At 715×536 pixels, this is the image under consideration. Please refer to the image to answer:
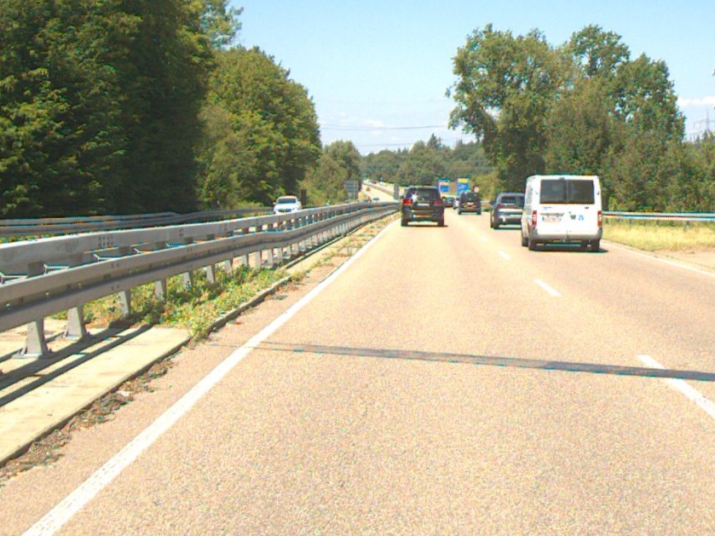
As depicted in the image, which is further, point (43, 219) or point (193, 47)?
point (193, 47)

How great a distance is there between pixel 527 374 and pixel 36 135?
54.6 metres

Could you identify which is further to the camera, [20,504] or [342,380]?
[342,380]

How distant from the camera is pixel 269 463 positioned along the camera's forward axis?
25.5 feet

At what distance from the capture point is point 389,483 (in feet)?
23.7

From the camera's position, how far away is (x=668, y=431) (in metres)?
8.71

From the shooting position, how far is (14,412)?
9.07 metres

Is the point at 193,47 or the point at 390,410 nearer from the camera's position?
the point at 390,410

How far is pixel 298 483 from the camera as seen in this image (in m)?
7.31

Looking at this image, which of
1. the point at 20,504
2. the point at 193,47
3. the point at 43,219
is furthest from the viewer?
the point at 193,47

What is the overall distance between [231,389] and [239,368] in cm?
121

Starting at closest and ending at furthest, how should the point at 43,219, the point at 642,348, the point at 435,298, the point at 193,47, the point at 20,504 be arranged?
the point at 20,504 < the point at 642,348 < the point at 435,298 < the point at 43,219 < the point at 193,47

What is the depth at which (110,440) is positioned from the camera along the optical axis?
8499 mm

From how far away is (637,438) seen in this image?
8.39 m

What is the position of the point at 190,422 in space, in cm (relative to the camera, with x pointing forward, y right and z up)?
(920, -108, -96)

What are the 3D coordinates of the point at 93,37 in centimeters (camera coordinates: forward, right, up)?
(6125, -1160, 968)

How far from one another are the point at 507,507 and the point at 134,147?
65185 mm

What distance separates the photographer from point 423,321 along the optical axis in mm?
16101

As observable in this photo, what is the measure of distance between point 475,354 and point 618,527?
648 centimetres

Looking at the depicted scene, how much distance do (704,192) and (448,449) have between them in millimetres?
67079

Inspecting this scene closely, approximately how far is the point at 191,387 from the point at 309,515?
14.0 ft

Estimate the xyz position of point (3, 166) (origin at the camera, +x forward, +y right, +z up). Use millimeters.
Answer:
(57278, -14362, 3986)

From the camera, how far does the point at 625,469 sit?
7.59 metres
